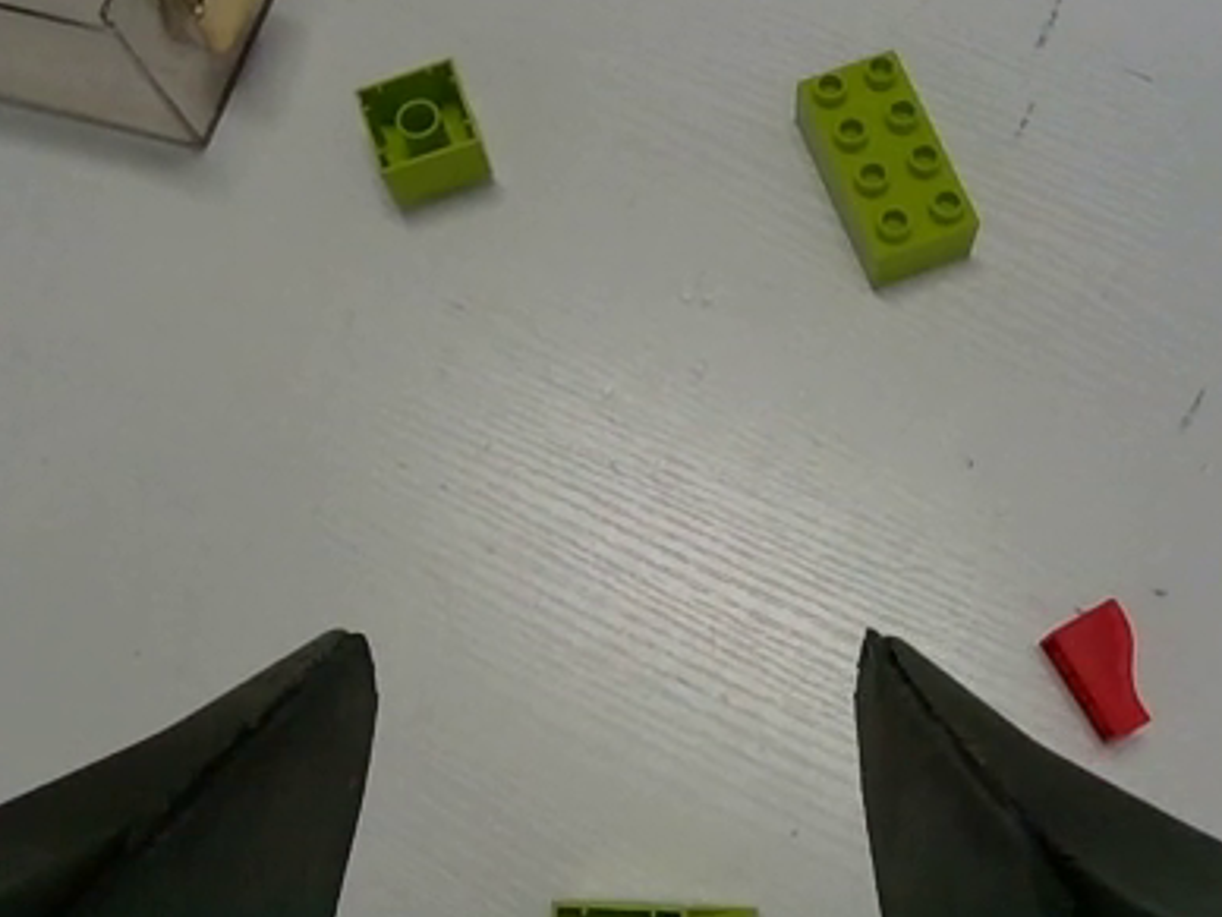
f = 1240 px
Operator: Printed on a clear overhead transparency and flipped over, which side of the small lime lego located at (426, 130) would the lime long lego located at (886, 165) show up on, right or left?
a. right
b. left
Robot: b.
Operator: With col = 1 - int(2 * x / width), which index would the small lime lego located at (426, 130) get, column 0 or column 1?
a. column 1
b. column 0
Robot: a.
